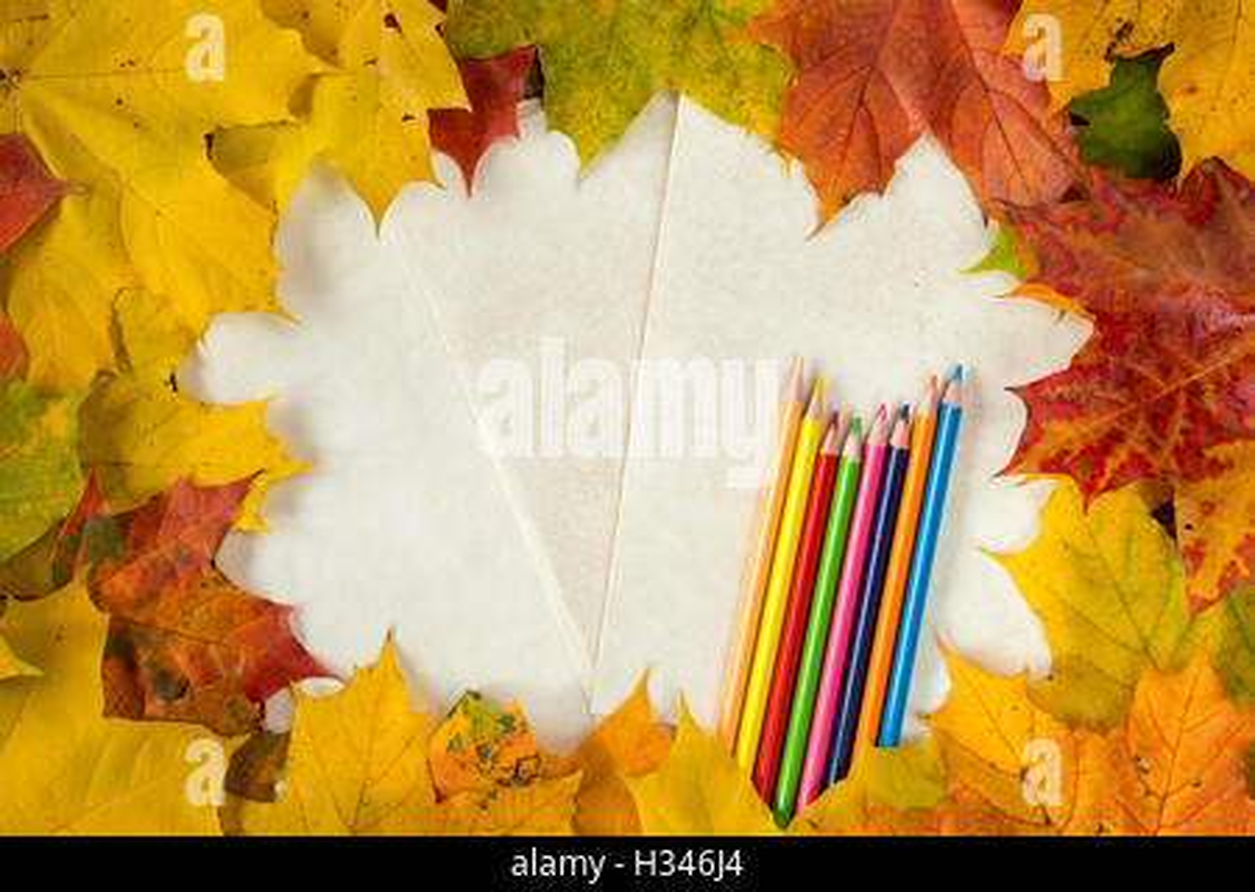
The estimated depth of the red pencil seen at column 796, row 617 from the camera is 714 mm.
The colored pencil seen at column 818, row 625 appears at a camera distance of 714 mm.
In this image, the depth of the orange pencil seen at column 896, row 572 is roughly 712 mm.
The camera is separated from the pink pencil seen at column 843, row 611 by 713 mm.
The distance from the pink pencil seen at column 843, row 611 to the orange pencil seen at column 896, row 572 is 27 mm.
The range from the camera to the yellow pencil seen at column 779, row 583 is 714 mm.
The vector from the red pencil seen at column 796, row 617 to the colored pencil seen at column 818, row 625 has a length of 10 mm.
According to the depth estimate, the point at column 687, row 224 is 725 mm from the camera.
